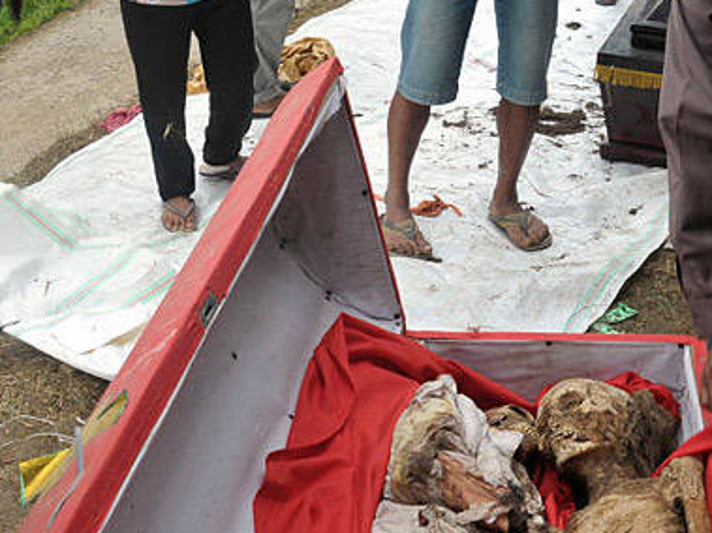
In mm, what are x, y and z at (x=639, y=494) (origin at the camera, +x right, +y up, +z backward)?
(654, -537, -2647)

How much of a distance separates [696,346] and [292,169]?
1.21m

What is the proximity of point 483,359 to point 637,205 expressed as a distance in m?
2.01

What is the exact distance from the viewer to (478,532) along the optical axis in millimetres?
2452

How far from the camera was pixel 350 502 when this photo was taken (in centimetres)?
256

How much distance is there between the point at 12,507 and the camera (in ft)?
11.4

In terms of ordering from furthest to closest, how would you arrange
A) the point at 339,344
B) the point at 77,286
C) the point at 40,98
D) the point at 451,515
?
the point at 40,98 > the point at 77,286 > the point at 339,344 > the point at 451,515

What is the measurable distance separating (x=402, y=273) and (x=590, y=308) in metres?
0.75

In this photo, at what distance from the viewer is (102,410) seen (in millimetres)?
1958

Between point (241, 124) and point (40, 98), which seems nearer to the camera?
point (241, 124)

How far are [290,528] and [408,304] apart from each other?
79.2 inches

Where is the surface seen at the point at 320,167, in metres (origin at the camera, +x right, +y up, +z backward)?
(-0.10, 0.27, -2.96)

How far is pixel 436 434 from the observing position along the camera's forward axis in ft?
8.63

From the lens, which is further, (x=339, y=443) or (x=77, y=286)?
(x=77, y=286)

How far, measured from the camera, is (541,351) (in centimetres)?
323

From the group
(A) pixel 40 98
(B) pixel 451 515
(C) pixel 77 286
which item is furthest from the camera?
(A) pixel 40 98

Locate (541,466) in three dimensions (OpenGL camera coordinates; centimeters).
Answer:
(48, -53, -294)

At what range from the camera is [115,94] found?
635 cm

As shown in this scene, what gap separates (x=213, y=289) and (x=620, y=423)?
3.82 ft

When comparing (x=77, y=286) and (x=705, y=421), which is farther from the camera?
(x=77, y=286)

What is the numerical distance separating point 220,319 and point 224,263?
0.38 metres

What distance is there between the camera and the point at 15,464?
12.0 feet

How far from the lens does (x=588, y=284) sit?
450 centimetres
